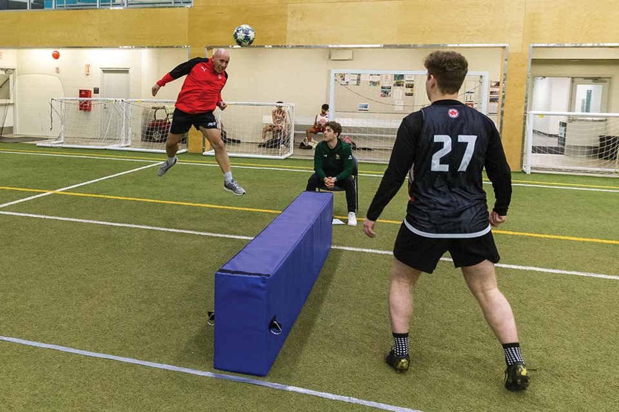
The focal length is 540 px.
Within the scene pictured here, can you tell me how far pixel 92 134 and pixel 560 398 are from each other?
1645 cm

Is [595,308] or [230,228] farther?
[230,228]

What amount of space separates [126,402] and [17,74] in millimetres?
18200

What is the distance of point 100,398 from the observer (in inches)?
108

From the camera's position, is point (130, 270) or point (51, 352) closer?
point (51, 352)

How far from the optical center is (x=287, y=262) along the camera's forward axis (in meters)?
3.31

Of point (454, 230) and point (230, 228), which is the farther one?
point (230, 228)

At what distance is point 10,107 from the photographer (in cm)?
1759

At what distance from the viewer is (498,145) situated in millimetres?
2908

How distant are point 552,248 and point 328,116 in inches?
384

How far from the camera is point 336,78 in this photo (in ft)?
42.7

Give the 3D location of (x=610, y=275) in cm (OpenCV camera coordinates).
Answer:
(276, 64, 493)

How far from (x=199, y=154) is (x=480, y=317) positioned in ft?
36.0

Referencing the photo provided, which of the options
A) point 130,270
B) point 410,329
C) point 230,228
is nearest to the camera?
point 410,329

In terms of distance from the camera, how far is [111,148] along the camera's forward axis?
14.0 meters

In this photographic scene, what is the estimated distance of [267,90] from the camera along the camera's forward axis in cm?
1764

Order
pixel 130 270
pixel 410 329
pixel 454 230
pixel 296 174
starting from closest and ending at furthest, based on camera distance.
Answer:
1. pixel 454 230
2. pixel 410 329
3. pixel 130 270
4. pixel 296 174

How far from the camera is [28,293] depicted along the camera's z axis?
4.16 meters

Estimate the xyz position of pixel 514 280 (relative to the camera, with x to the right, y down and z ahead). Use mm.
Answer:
(1809, 662, 4738)

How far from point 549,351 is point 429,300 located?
1037 millimetres

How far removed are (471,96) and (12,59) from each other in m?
14.6

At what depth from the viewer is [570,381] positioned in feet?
9.89

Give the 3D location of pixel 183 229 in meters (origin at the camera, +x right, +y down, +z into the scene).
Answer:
(-1.47, 0.27, 6.28)
